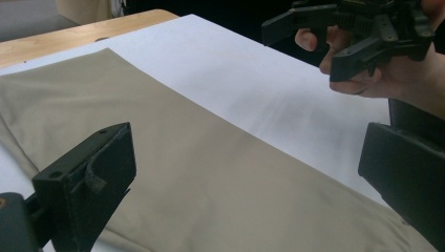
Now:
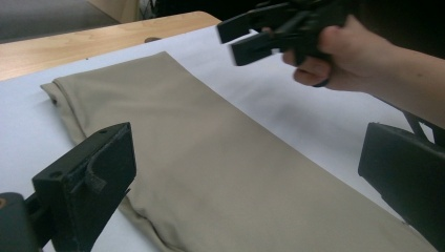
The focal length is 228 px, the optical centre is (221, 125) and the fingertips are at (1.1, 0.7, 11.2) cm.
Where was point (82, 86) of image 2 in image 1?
[11, 86]
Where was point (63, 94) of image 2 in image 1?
out of view
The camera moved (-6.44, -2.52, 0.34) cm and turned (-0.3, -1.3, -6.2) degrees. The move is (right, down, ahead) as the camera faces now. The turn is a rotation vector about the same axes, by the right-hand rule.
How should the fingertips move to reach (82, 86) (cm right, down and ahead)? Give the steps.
Match in image 1: (11, 86)
Lens distortion: small
Corrected for the turn = (11, 86) rotated by (0.3, 1.3, 6.2) degrees = (25, 64)
Parallax in x = 25 - 82 = -57 px
Pixels from centre = 25 - 221 = -196 px
Depth = (focal length × move right - pixels from centre × move ahead) / parallax = (228 × (-6.44) - (-196) × 0.34) / (-57) = (-1468.32 - (-66.64)) / (-57) = -1401.68 / (-57) = 24.6 cm
Right of the camera = (x - centre x) × depth / focal length = (82 - 221) × 24.6 / 228 = -15.0 cm
Down from the camera = (y - centre y) × depth / focal length = (86 - 125) × 24.6 / 228 = -4.2 cm
From the fingertips = (right, down, depth) - fingertips = (-15.0, -4.2, 24.6) - (1.1, 0.7, 11.2) = (-16.1, -4.9, 13.4) cm
Is that point where the fingertips would close? no
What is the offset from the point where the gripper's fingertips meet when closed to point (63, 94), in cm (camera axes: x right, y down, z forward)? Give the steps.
Match in image 1: out of view, so can't triangulate
Depth by eye ≈ 23.0 cm
Right of the camera ≈ -16.1 cm
Down from the camera ≈ -3.2 cm
From the fingertips = (right, down, depth) - fingertips = (-16.1, -3.2, 23.0) - (1.1, 0.7, 11.2) = (-17.2, -3.9, 11.8) cm
Is that point where the fingertips would close? no
